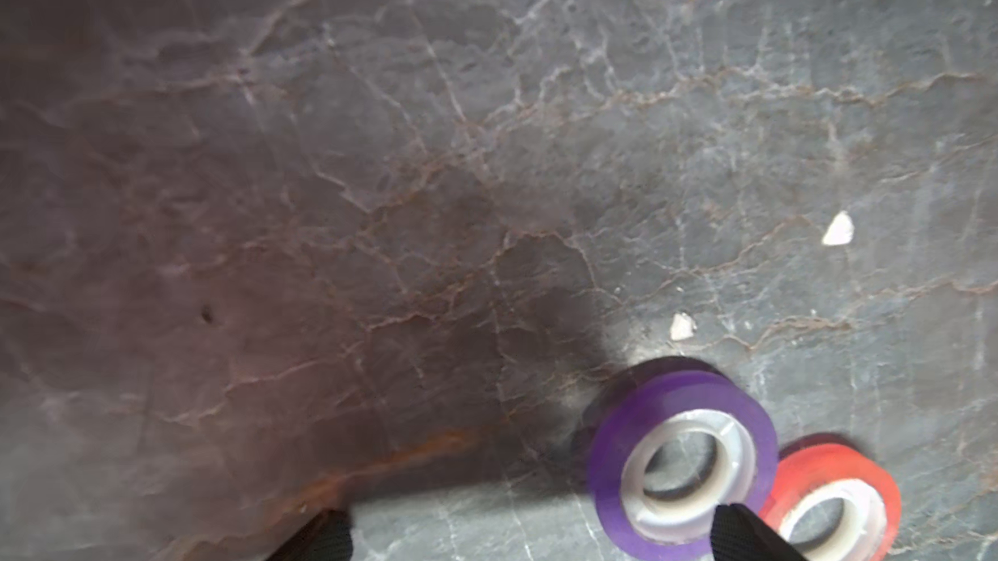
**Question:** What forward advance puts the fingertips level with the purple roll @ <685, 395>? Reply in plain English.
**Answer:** The approach depth from the fingertips to the purple roll @ <685, 395> is about 1.7 centimeters.

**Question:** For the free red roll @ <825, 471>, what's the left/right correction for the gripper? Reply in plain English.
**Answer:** Relative to the jaws, the side-to-side position of the free red roll @ <825, 471> is 8.8 centimeters right.

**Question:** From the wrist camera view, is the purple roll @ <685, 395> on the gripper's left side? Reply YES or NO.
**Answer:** NO

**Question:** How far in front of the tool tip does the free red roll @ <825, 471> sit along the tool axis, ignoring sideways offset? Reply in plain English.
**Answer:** The forward offset of the free red roll @ <825, 471> from the gripper's fingertips along the gripper's pointing direction is 1.9 centimeters.

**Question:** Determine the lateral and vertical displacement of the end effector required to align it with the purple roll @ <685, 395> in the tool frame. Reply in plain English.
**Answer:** In the gripper's own frame, pointing the fingers straight at the purple roll @ <685, 395> calls for a shift of 4.0 centimeters right and 2.4 centimeters up.

